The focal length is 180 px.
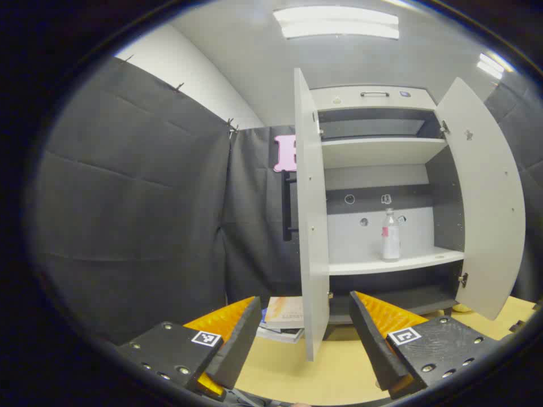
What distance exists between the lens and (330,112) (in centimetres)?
60.9

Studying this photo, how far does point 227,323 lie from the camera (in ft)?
0.350

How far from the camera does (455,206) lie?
420 millimetres

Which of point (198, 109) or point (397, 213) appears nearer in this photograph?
point (397, 213)

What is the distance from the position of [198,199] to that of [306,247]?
952 millimetres

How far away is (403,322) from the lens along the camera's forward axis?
7.1cm

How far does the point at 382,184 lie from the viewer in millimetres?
742

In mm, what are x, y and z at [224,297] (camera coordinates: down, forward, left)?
(763, 1130, 372)

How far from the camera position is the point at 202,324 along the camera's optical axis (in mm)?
96

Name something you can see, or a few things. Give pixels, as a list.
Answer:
- light wooden table [334, 367]
- clear bottle [389, 236]

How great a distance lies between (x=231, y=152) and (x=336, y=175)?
892 millimetres

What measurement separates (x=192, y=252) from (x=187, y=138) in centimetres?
79.1

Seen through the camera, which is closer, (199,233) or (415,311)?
(415,311)

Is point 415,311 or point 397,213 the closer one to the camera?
point 415,311

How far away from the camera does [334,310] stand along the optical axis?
0.632m

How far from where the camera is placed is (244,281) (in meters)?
1.213

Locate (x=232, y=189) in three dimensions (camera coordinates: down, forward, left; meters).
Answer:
(-0.116, 1.325, 0.291)

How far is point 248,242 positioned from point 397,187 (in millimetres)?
1021
